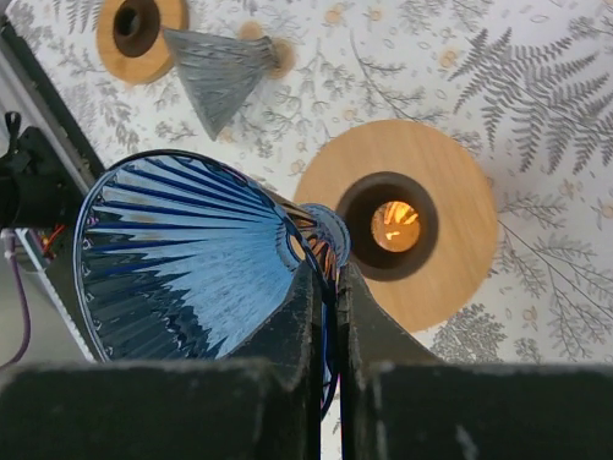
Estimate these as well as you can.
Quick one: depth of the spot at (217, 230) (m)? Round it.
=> 0.17
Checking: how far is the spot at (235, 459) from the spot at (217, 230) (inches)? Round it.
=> 6
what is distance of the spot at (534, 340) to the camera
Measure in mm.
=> 360
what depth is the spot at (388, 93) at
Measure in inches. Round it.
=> 16
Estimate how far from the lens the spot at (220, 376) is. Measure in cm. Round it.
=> 3
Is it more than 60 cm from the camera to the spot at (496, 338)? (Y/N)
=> N.
